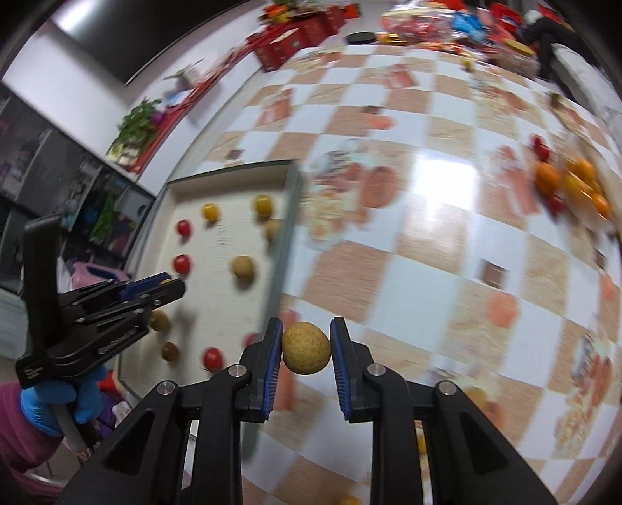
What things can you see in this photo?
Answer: Gripper fingers, small round fruits, a tray, a checkered tablecloth, a gloved hand, a green plant
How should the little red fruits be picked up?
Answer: Grip them gently and lift slowly so they don't get squashed or roll away.
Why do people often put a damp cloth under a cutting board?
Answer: It keeps the board from sliding around while they chop.
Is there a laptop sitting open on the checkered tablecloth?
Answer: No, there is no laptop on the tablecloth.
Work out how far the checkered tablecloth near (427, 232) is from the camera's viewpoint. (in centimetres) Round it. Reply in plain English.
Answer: Seen from the camera, the checkered tablecloth near (427, 232) lies at a depth of 19 cm.
